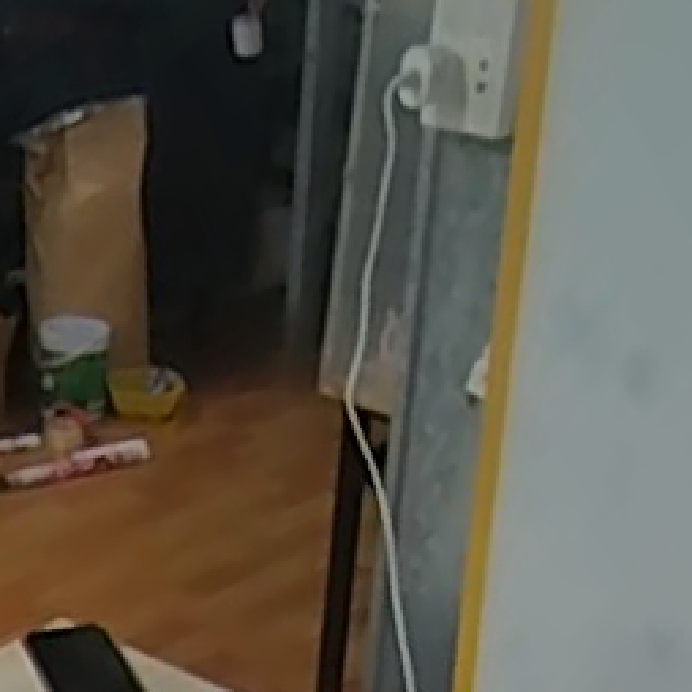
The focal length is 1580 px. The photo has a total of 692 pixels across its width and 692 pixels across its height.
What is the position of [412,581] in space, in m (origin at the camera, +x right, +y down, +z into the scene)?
(0.062, 0.219, 1.464)

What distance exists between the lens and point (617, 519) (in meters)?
1.247

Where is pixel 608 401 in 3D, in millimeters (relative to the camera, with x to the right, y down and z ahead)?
(193, 42, 1184)

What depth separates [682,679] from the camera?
4.142ft

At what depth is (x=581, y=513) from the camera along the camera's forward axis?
1.253m

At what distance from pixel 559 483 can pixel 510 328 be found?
7.02 inches

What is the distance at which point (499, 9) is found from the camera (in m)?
1.231

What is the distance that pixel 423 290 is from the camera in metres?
1.381

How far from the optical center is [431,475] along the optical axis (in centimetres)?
142.6

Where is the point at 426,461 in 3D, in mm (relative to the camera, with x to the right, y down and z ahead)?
(72, 105, 1430)

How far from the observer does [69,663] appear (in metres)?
1.375

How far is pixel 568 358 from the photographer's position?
117.8 cm

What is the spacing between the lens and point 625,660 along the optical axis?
4.217 feet
